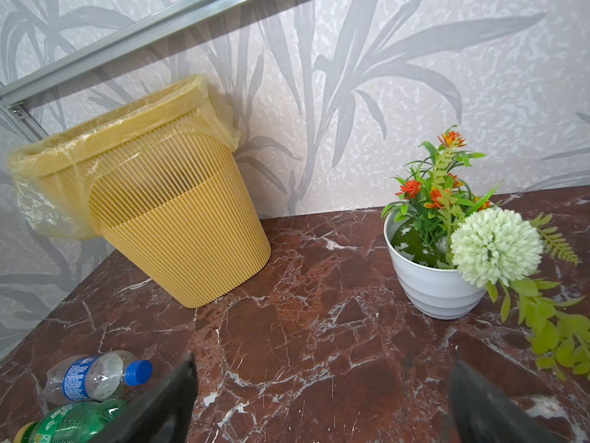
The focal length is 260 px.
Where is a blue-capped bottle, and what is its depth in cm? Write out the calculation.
Position in the image: (96, 378)
Edge pixels: (46, 383), (152, 370)
Apparent size = √((152 - 46)² + (383 - 370)²) = 107 px
True size ≈ 15.5 cm
Distance from the camera = focal length × true size / apparent size = 260 × 15.5 / 107 = 37.7 cm
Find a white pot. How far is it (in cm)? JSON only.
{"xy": [443, 296], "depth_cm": 28.1}
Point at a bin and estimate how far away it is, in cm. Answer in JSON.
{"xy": [134, 178], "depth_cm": 31.1}
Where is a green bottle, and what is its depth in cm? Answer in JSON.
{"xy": [68, 426], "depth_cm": 30.7}
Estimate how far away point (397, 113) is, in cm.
44.8
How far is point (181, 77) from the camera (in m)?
0.49
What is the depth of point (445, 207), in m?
0.26
